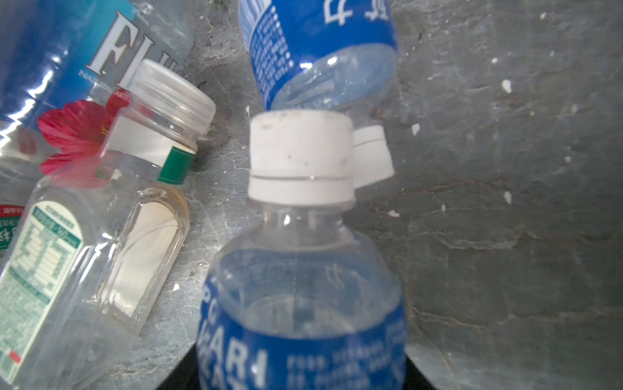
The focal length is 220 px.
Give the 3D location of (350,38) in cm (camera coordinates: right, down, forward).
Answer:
(1.8, -4.9, 7.3)

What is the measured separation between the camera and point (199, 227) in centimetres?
14.8

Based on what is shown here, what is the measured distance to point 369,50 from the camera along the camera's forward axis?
0.077 m

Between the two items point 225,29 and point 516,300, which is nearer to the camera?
point 516,300

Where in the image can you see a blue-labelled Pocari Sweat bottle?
(303, 304)

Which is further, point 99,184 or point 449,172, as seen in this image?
point 449,172

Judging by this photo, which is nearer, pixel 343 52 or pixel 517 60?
pixel 343 52

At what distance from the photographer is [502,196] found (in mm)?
118

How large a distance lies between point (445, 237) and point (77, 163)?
20.0 centimetres

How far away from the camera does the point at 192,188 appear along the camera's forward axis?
0.150m

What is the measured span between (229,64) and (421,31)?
0.120 m

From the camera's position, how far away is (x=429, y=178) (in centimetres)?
12.4

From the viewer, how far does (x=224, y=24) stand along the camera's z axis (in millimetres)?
148

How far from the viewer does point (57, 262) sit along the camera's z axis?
0.094 metres

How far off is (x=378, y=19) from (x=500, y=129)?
0.096 metres

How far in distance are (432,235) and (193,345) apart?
0.124m

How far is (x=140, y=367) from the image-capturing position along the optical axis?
0.154 metres

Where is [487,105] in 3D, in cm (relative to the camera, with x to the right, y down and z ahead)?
(10.5, -4.6, 12.0)
